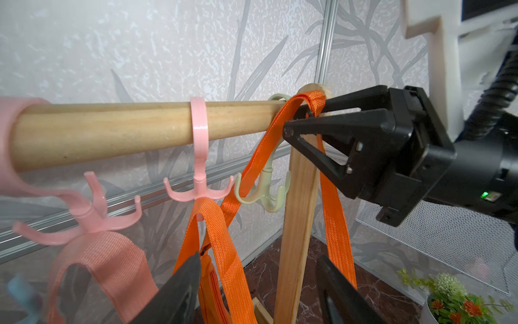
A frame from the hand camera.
A person faces the camera. To push the orange strap @ (333, 213) toward the pink hook @ (199, 190), which way should they slide it, their right or left?
[a] left [b] right
Answer: [b]
Looking at this photo, which side of the orange strap @ (333, 213) holds the pink hook @ (199, 190), right or left?
[a] left [b] right
Answer: [a]
